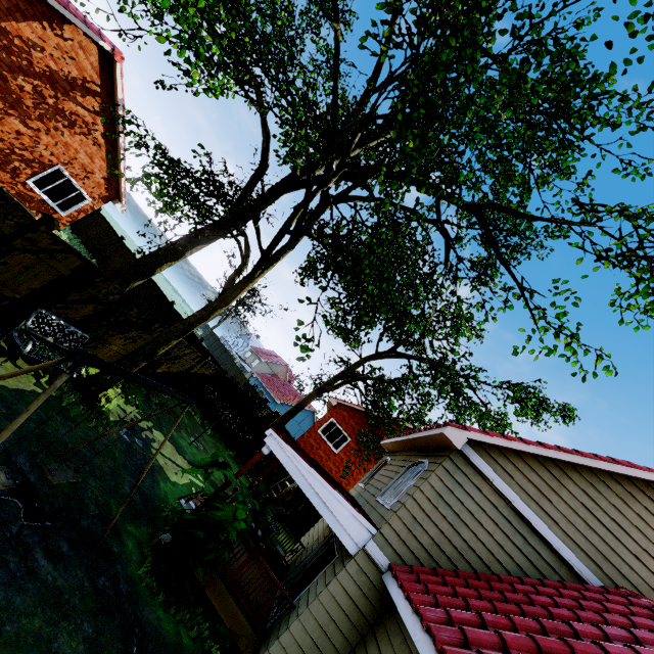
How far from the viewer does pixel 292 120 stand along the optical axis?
24.2 ft

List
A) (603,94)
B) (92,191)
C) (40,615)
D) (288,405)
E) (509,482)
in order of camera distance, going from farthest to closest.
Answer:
(288,405) → (92,191) → (603,94) → (509,482) → (40,615)

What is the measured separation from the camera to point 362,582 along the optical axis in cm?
668

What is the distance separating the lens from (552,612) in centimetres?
505

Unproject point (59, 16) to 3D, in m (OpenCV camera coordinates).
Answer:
(-8.37, -9.71, 10.24)

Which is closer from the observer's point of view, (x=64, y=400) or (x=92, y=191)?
(x=64, y=400)

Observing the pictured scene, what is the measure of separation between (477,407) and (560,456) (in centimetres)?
690

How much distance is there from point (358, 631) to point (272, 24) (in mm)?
16108

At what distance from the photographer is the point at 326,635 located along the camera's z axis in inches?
251

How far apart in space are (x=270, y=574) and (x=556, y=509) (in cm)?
647

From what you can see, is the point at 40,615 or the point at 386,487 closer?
the point at 40,615

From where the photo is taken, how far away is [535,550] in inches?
273

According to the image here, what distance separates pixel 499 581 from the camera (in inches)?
252

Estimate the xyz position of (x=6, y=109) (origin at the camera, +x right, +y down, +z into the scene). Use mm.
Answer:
(-10715, -7263, 10938)

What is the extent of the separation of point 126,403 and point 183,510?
16.8 feet

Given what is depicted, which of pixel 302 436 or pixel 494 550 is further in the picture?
pixel 302 436

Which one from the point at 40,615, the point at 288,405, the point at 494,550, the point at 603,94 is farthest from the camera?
the point at 288,405

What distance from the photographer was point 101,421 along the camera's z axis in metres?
8.27

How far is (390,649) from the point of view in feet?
17.9

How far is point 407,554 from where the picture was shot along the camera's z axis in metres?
6.87

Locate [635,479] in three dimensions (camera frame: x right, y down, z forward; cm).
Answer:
(703, 348, 746)

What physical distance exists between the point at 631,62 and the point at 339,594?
930 cm

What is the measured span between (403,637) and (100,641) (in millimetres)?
4544
